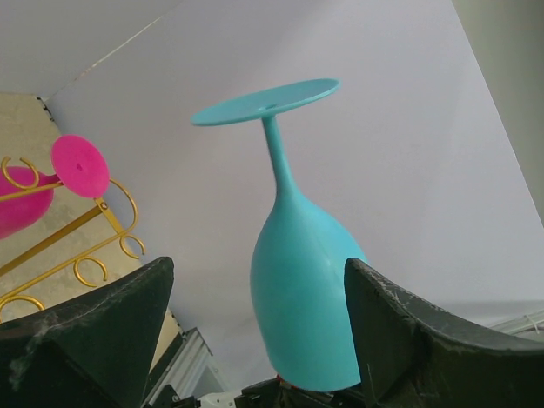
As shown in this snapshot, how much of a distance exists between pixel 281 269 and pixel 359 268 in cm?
6.2

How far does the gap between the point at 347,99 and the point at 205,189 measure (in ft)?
1.335

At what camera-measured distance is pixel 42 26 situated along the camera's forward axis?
62.9 centimetres

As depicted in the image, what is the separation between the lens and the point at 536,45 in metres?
0.869

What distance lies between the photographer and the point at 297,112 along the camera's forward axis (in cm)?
77.6

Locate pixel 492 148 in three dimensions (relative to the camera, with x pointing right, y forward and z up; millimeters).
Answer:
(474, 715, 120)

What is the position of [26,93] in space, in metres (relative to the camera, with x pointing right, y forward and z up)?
(-0.583, 0.807, 0.263)

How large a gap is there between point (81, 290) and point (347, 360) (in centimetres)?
68.9

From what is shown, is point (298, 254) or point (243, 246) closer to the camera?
point (298, 254)

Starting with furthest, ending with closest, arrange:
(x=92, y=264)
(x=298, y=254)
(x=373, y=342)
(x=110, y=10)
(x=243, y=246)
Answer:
(x=243, y=246), (x=92, y=264), (x=110, y=10), (x=298, y=254), (x=373, y=342)

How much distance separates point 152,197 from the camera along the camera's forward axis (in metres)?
0.897

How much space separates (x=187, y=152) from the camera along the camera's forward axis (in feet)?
2.807

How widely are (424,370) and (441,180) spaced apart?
0.770 m

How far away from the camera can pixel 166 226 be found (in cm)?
90.9

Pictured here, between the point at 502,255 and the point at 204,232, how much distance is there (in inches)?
28.40

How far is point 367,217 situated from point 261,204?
10.25 inches

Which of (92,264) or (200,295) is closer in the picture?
(92,264)

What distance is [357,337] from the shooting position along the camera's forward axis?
120mm

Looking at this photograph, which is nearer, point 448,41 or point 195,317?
point 448,41

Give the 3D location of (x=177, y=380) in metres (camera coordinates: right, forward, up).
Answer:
(-0.235, 0.832, -0.437)

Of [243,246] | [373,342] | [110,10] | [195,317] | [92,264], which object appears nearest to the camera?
[373,342]

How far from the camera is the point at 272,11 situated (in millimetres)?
745

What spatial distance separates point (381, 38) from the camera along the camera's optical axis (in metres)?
0.713
